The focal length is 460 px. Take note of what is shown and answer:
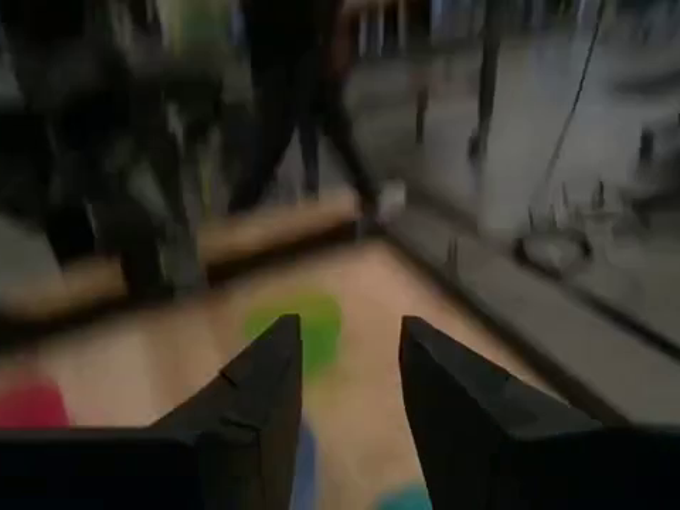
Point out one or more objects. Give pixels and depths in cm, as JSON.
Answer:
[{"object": "lime green bowl", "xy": [320, 330], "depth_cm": 55.5}]

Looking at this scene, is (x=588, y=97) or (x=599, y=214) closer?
(x=599, y=214)

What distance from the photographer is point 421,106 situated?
318.4 cm

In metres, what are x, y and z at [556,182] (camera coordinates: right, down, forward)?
(1.057, -0.359, 2.357)

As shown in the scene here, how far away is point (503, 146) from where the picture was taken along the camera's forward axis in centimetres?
266.9

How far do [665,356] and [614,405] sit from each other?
47.03 inches

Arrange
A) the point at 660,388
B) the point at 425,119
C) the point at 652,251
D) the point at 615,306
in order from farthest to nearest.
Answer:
the point at 425,119
the point at 652,251
the point at 615,306
the point at 660,388

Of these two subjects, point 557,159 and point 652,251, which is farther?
point 557,159

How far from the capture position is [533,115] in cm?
300.0

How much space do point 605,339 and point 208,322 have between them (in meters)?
1.339

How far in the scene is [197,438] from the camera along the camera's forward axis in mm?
38

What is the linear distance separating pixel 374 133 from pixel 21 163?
2674 mm

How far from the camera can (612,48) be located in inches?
149.03

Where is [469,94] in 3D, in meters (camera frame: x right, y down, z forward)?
(0.916, -1.147, 3.365)

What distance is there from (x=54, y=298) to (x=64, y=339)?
0.082 m

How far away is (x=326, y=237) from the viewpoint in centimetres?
74.0

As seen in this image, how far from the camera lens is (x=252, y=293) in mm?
636

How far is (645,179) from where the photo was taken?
2.333m
